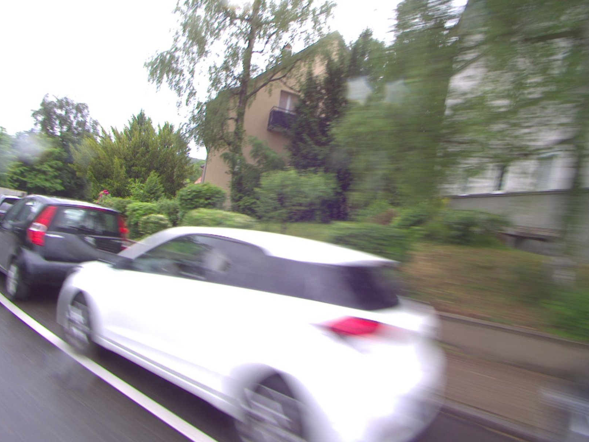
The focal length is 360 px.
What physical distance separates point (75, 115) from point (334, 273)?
210ft

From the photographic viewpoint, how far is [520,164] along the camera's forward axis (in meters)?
5.07

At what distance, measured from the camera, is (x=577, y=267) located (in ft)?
18.1

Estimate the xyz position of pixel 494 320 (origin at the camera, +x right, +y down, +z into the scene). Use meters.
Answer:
(2.81, 1.35, 5.04)

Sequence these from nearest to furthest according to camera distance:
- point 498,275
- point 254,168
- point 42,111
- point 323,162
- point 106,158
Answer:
point 498,275, point 323,162, point 254,168, point 106,158, point 42,111

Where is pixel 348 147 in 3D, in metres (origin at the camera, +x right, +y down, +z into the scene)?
(0.85, -1.12, 5.75)

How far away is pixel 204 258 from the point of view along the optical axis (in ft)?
9.76

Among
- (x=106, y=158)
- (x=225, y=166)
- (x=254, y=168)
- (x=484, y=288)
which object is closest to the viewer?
(x=484, y=288)

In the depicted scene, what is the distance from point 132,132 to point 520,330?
2809 cm

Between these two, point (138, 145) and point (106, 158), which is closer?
point (106, 158)

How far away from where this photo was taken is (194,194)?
14197 mm

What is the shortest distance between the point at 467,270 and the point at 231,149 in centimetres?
1701

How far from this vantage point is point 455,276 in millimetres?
6775

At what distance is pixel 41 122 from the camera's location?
52232 millimetres

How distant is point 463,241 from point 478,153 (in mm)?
4090

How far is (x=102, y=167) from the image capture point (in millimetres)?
25408

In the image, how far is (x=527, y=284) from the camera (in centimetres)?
593

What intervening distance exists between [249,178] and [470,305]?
13741 millimetres

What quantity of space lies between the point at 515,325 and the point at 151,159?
1014 inches

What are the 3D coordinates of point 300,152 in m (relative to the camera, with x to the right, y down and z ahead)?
(0.29, -3.33, 18.46)

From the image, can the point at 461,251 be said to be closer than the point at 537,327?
No

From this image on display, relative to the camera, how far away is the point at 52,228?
5.45 m

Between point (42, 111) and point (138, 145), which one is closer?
point (138, 145)
